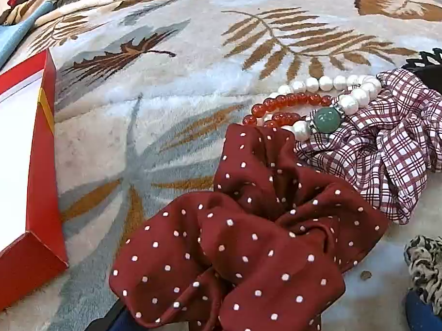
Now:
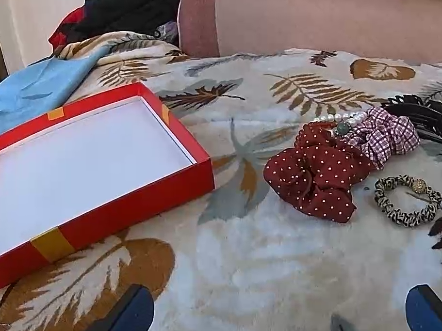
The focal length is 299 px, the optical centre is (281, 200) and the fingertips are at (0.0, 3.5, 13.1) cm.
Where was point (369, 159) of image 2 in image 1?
[380, 202]
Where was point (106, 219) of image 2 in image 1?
out of view
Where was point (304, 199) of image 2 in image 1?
out of view
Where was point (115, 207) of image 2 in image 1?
out of view
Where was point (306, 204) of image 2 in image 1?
out of view
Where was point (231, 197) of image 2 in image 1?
[95, 287]
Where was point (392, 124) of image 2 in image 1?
[433, 112]
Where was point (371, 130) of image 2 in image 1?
[389, 123]
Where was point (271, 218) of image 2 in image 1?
out of view
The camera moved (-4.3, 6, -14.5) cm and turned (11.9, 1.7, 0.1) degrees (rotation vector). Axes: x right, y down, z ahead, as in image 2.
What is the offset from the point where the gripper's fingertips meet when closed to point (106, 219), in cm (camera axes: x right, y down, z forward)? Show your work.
Same point in image 1: out of view, so can't triangulate
Estimated depth ≈ 18.6 cm
Right of the camera ≈ -12.5 cm
Down from the camera ≈ 1.3 cm
Offset = (right, down, depth) − fingertips = (-12.5, 1.3, 18.6) − (0.0, 3.5, 13.1) = (-12.5, -2.2, 5.5) cm
Between the fingers? no
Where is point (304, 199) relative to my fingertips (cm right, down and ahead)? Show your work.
Same point in image 1: out of view, so can't triangulate
Estimated depth ≈ 21.4 cm
Right of the camera = (x − centre x) × depth / focal length = (304 − 281) × 21.4 / 299 = 1.6 cm
Down from the camera = (y − centre y) × depth / focal length = (199 − 200) × 21.4 / 299 = -0.1 cm
Offset = (right, down, depth) − fingertips = (1.6, -0.1, 21.4) − (0.0, 3.5, 13.1) = (1.6, -3.6, 8.3) cm
Between the fingers? no
